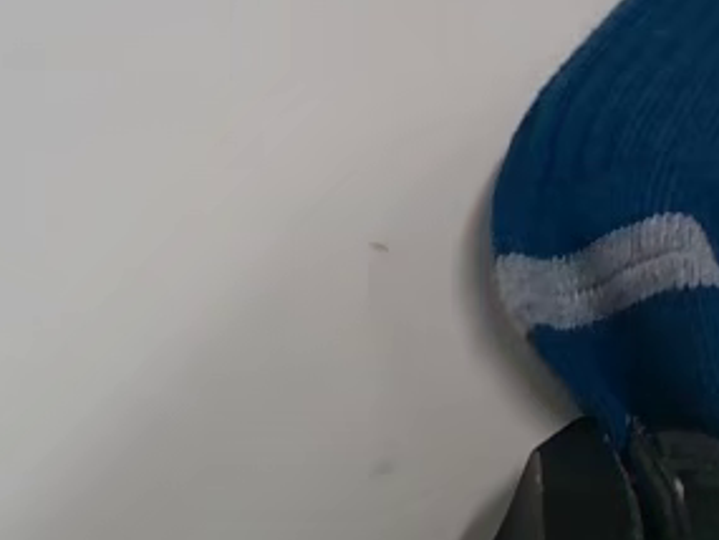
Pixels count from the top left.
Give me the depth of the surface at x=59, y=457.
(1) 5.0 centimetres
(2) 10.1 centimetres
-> 2
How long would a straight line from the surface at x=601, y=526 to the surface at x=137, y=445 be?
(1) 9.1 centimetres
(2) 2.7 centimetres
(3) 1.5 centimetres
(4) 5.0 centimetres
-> 4
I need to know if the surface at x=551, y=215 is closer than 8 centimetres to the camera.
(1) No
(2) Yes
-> 1
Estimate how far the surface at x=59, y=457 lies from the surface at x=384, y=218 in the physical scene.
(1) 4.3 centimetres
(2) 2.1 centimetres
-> 1
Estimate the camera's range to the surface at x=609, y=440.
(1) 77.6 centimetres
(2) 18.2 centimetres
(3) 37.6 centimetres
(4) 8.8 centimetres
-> 4
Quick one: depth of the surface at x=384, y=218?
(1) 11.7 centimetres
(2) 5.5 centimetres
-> 1
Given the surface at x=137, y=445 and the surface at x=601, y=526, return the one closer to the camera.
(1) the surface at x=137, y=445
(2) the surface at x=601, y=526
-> 2
